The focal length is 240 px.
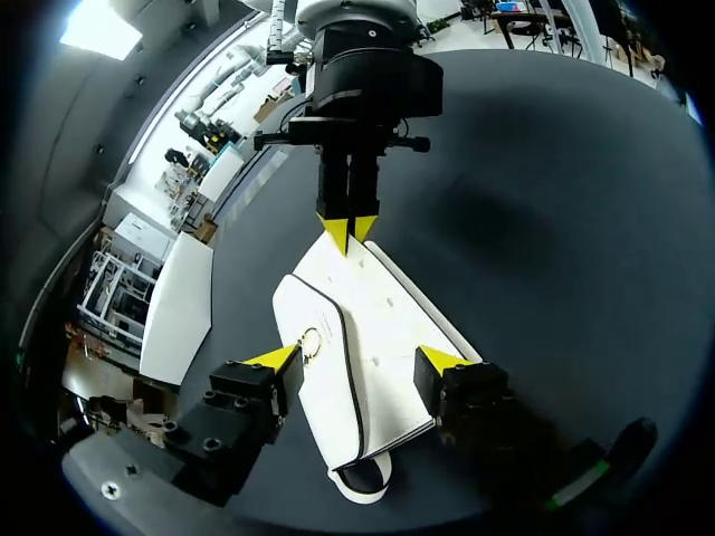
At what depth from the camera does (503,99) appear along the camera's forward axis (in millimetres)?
250

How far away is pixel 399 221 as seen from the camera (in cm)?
27.3

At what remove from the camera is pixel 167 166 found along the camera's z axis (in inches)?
148.45

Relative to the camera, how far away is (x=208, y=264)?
0.672 meters

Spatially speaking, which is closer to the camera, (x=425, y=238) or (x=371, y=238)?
(x=425, y=238)

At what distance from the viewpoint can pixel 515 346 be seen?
0.144 m

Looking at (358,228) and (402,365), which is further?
(358,228)

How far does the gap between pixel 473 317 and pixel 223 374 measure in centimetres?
17.9

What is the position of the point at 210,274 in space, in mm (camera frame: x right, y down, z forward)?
(-459, 25, 640)

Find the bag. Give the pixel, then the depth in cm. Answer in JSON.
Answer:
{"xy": [369, 336], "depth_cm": 16.2}

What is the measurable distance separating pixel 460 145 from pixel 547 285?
215 mm

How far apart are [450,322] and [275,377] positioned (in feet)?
0.502

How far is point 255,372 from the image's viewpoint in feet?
0.257

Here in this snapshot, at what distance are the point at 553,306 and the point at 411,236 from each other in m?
0.163

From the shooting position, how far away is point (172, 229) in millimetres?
4321

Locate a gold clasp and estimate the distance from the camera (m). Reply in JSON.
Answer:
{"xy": [311, 341], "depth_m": 0.192}

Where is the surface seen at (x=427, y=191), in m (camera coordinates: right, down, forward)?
(0.085, -0.090, 0.267)

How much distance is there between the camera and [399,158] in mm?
330

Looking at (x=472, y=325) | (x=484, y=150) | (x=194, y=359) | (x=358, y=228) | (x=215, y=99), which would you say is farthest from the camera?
(x=215, y=99)
